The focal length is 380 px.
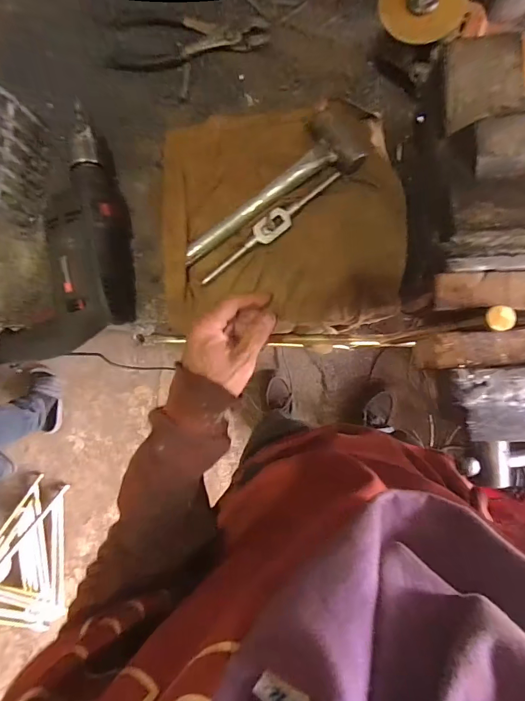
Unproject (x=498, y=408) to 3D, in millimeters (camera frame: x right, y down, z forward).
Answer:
(152, 38, 242)

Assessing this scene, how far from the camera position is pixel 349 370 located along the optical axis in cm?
129.1

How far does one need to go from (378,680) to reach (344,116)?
0.491 m

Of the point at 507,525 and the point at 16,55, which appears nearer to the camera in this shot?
the point at 16,55

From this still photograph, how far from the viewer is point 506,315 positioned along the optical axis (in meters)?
0.234

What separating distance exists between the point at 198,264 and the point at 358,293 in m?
0.194

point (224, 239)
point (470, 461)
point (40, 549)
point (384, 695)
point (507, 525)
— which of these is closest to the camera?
point (384, 695)

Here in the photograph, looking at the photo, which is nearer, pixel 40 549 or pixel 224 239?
pixel 224 239

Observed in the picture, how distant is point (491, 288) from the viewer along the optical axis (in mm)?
241

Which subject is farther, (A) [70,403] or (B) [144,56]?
(A) [70,403]

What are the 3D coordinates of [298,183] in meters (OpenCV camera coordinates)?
(0.043, -0.197, 0.444)

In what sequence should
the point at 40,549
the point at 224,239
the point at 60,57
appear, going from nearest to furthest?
the point at 224,239, the point at 60,57, the point at 40,549

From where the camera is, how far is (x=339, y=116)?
16.99 inches

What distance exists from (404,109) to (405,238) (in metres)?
0.181

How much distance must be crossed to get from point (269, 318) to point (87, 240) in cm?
22.5

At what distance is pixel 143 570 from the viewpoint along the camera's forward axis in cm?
32.3

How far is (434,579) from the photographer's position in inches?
8.29

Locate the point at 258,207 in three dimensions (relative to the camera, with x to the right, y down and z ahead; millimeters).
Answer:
(-5, -169, 447)

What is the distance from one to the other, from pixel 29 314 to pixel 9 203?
0.136 metres

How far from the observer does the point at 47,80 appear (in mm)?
496

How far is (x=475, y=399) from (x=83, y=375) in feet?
4.578

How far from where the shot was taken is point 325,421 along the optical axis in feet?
4.293

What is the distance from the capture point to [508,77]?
12.18 inches
